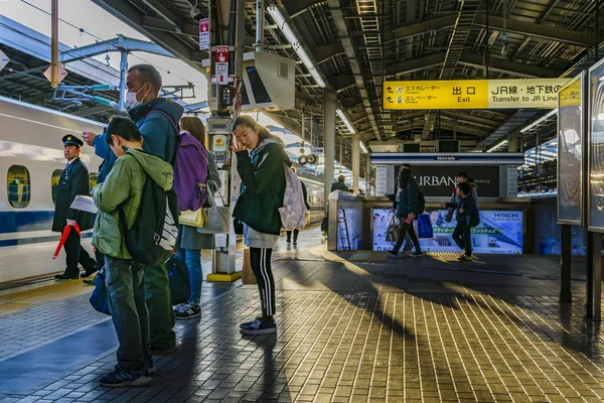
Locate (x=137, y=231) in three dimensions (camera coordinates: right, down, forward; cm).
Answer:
(-99, 18, 376)

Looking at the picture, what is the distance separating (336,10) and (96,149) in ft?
35.9

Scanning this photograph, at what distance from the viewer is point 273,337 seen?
5.07 m

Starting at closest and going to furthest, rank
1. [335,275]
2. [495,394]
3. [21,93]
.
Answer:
[495,394], [335,275], [21,93]

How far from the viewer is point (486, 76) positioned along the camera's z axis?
1642cm

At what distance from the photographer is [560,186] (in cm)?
681

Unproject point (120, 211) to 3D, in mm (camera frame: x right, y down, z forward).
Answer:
(-1098, 58, 3791)

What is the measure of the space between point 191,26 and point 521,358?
1282cm

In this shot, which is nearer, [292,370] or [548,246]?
[292,370]

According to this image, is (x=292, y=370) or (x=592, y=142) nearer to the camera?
(x=292, y=370)

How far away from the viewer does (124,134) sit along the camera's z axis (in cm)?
389

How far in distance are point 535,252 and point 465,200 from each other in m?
3.62

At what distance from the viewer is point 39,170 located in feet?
30.0

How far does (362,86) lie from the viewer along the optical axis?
23469 mm

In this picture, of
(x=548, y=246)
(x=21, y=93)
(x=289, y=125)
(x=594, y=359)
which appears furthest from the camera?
(x=289, y=125)

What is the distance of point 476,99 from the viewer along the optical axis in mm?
14312

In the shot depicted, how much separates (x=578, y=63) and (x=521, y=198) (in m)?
4.91

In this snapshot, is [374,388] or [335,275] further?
[335,275]

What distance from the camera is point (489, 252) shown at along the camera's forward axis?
46.8 ft

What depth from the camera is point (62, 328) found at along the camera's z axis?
17.6ft

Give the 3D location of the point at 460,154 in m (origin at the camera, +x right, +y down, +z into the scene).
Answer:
(4.35, -1.28, 17.20)

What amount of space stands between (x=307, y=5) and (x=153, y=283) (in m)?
10.0

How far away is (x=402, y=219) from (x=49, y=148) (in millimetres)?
6262
